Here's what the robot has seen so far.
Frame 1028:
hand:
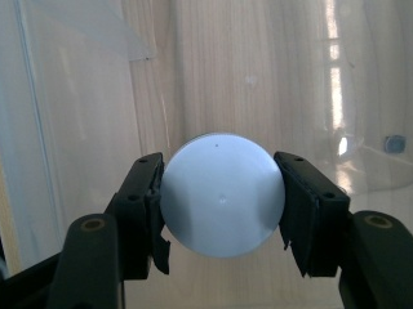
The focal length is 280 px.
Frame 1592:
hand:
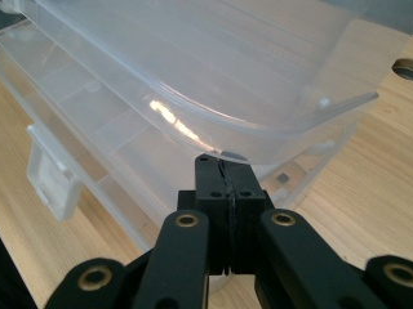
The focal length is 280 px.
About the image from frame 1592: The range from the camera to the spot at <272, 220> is 7.2 cm.
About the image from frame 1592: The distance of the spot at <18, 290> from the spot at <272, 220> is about 35.0 cm.
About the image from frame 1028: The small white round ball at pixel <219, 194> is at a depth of 8.8 cm.
